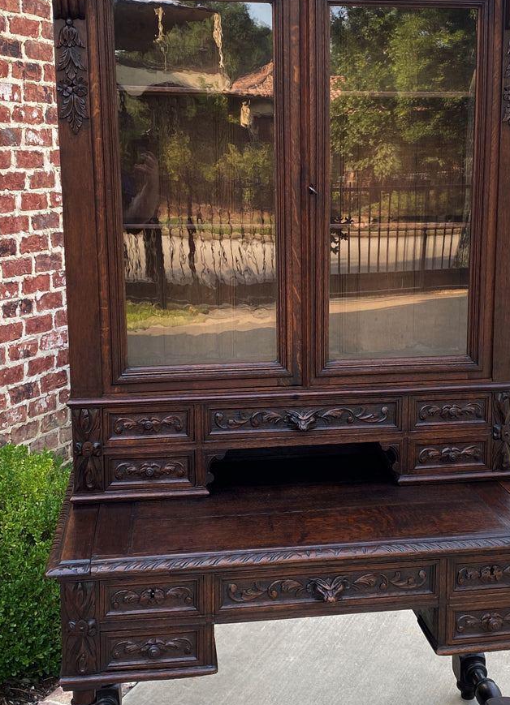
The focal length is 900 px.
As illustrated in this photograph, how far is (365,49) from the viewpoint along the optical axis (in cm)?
224

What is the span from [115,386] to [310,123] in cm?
83

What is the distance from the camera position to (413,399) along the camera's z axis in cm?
239

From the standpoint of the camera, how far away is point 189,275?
7.59 ft

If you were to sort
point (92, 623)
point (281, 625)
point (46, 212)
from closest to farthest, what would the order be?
point (92, 623) → point (281, 625) → point (46, 212)

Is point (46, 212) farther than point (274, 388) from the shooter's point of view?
Yes

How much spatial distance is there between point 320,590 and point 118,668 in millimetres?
506

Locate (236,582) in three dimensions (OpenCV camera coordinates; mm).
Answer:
(-42, 542, 2127)

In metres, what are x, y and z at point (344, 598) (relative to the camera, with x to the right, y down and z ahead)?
(0.22, 0.59, 2.15)

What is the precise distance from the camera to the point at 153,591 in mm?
2114

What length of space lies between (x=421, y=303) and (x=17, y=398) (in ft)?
7.82

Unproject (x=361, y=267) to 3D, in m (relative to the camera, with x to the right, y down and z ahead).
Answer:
(0.28, -0.23, 2.35)

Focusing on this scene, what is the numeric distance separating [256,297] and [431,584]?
0.84 meters

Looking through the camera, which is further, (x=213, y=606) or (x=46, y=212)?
(x=46, y=212)

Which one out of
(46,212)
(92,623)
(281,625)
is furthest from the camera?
(46,212)

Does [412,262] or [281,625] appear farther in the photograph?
[281,625]

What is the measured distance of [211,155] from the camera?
7.43 feet

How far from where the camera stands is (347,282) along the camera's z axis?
2359 millimetres

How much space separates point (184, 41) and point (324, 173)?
467mm

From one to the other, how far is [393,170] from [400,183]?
0.13 ft

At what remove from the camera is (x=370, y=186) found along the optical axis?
2.32m

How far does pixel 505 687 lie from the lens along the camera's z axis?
2.96 m

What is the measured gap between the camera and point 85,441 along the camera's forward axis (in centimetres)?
234
